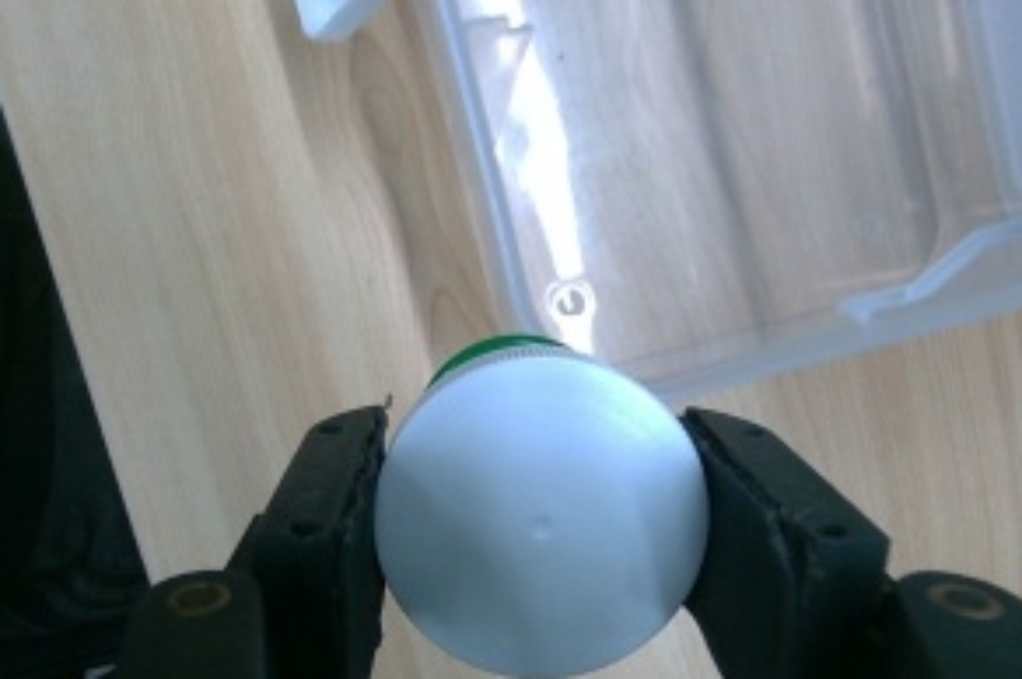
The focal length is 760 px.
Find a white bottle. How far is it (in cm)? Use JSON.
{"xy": [540, 533], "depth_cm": 8.5}
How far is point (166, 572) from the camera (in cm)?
28.4
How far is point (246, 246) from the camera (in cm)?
28.0
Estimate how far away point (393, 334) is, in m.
0.28
